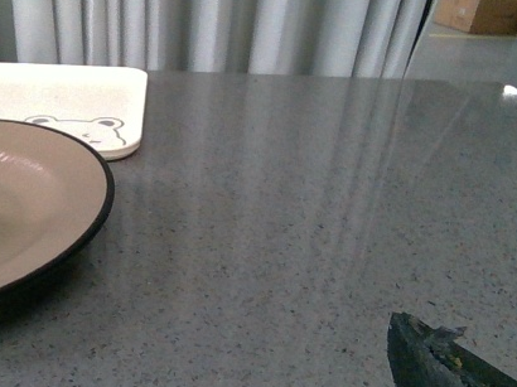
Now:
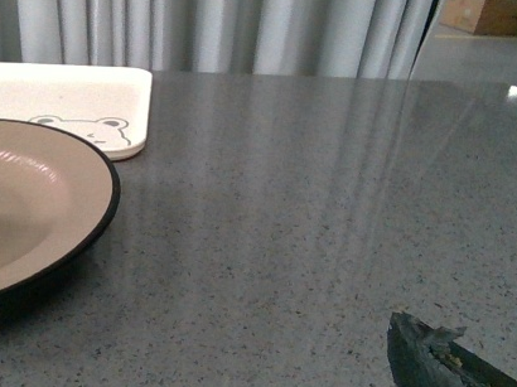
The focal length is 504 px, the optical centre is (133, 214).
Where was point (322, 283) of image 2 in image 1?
[316, 281]
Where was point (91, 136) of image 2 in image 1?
[86, 136]
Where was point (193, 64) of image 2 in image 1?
[189, 64]
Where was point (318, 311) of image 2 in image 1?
[312, 310]
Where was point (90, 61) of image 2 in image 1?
[85, 60]
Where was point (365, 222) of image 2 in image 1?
[359, 221]
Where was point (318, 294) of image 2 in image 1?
[312, 292]
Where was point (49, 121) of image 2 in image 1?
[44, 121]
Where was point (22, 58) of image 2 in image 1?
[17, 58]
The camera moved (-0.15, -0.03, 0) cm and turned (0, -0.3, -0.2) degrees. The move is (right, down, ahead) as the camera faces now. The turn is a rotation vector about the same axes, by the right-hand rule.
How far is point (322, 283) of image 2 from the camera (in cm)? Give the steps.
Match in image 1: (316, 281)
Lens distortion: small
Corrected for the turn = (316, 281) rotated by (0, 0.3, 0.2) degrees = (319, 282)
Parallax in x = 319 - 322 = -3 px, too small to triangulate
Depth ≈ 29.9 cm
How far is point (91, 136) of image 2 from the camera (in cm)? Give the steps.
Match in image 1: (86, 136)
Lens distortion: small
Corrected for the turn = (86, 136) rotated by (0, 0.3, 0.2) degrees = (89, 136)
Parallax in x = 89 - 91 = -2 px, too small to triangulate
Depth ≈ 48.7 cm
